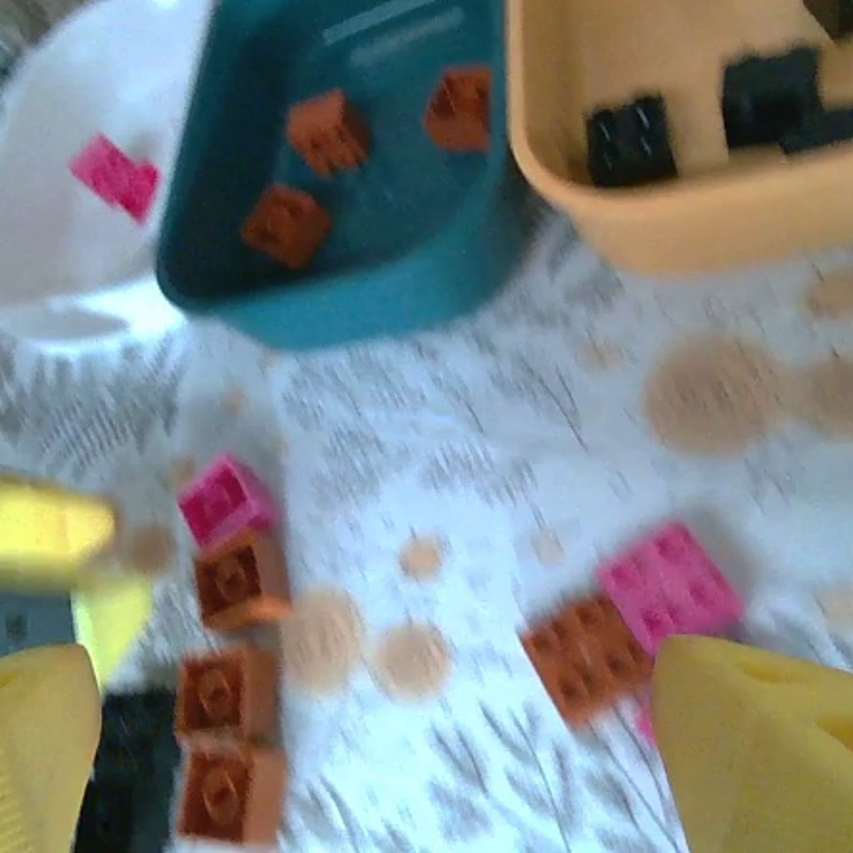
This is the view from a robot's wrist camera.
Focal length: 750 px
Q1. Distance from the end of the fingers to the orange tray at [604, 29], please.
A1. Close to 0.346 meters.

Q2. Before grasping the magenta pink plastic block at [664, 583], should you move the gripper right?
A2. yes

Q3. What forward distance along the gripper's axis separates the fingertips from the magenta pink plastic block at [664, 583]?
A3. 0.109 meters.

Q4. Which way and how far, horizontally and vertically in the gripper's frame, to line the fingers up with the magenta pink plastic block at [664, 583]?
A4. Shift 0.090 meters right and 0.076 meters down.

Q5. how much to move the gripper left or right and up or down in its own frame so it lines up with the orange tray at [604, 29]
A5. It's 0.113 meters right and 0.079 meters up.

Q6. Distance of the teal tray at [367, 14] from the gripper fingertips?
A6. Distance is 0.422 meters.

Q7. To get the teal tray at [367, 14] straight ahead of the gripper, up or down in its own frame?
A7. It's up in the gripper's frame.

